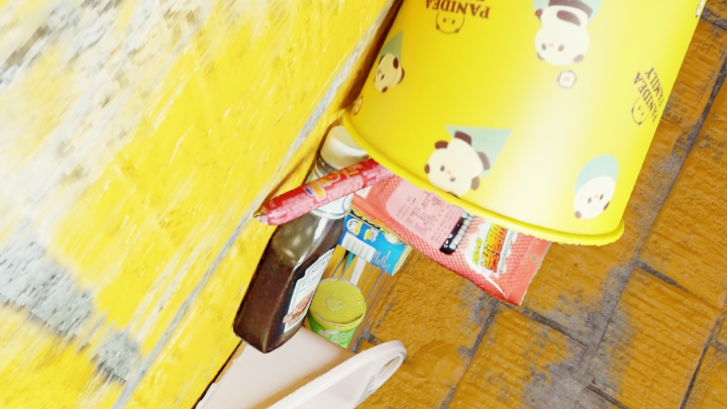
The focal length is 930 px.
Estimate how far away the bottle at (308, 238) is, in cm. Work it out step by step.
Opposite edges: (349, 136), (256, 348)
Real size ≈ 18.3 cm
Size in pixels = √((349 − 256)² + (348 − 136)²) = 232 px
Distance from the camera = focal length × real size / size in pixels = 930 × 18.3 / 232 = 73.4 cm
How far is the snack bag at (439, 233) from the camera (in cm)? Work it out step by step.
Opposite edges: (358, 192), (535, 275)
Real size ≈ 19.2 cm
Size in pixels = √((535 − 358)² + (275 − 192)²) = 195 px
Distance from the camera = focal length × real size / size in pixels = 930 × 19.2 / 195 = 91.6 cm
